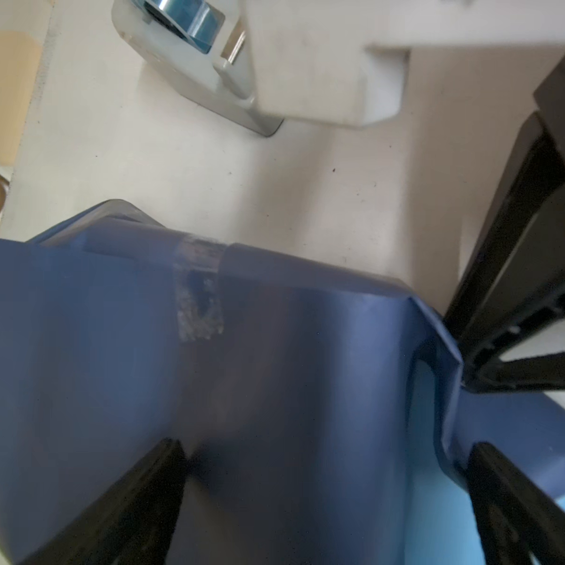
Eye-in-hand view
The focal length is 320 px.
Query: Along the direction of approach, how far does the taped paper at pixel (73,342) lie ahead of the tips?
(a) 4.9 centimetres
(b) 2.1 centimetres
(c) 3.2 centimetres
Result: c
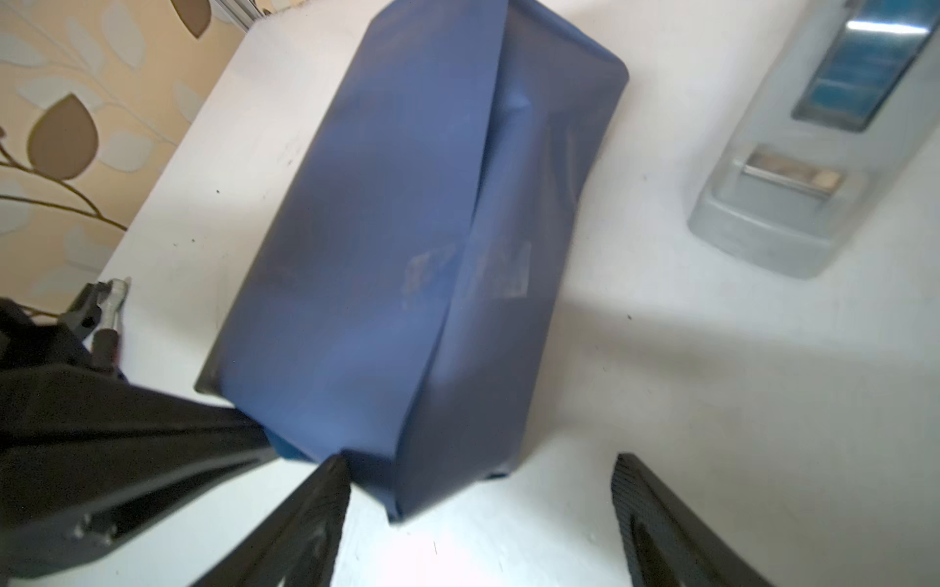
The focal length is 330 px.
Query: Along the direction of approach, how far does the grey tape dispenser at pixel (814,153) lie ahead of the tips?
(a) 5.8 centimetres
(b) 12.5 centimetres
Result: a
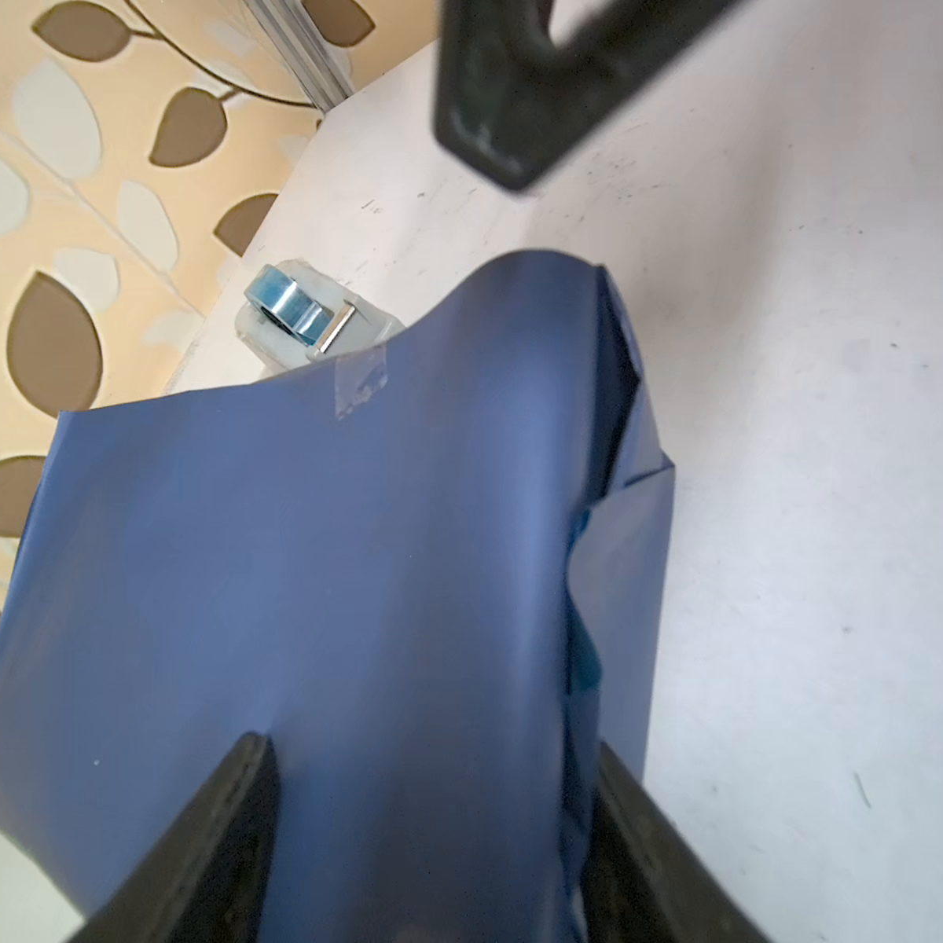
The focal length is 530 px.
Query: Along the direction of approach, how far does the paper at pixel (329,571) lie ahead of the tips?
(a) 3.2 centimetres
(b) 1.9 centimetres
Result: a
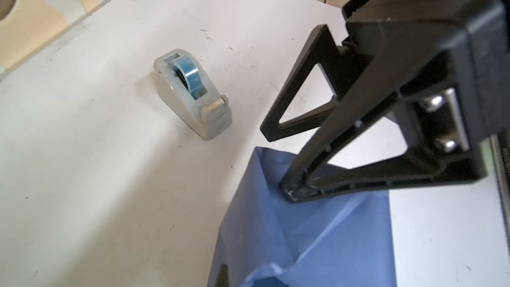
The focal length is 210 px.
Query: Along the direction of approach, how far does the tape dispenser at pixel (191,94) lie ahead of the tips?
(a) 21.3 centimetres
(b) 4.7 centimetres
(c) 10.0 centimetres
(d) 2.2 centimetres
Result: a
